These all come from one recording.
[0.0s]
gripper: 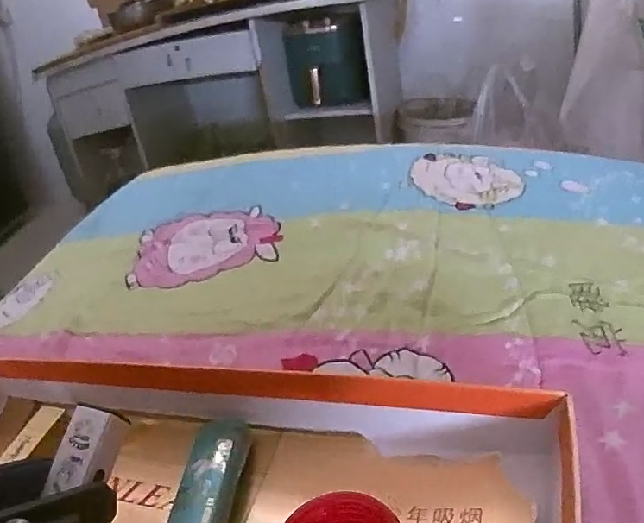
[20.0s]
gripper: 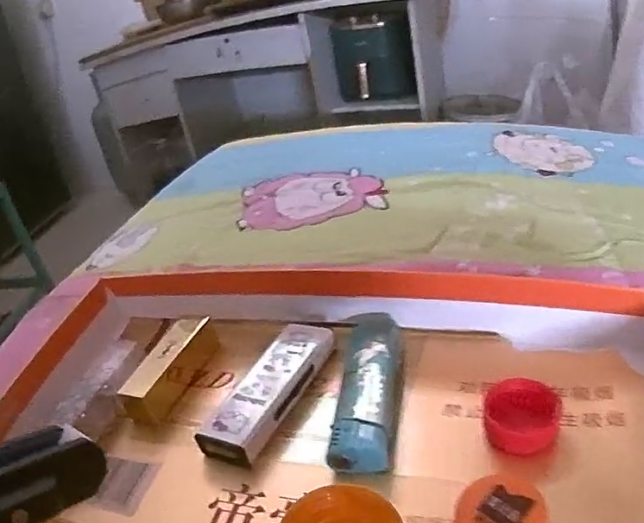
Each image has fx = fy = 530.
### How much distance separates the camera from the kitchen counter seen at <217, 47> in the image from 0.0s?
Its depth is about 151.5 centimeters.

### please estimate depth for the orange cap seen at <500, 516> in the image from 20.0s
14.0 centimeters, roughly.

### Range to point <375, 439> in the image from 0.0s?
Estimated at 19.7 centimeters.

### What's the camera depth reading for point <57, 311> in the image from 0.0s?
Point <57, 311> in the image from 0.0s sits about 34.6 centimeters away.

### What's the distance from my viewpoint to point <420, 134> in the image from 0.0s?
I'd say 164.3 centimeters.

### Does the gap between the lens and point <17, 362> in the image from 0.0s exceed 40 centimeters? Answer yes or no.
no

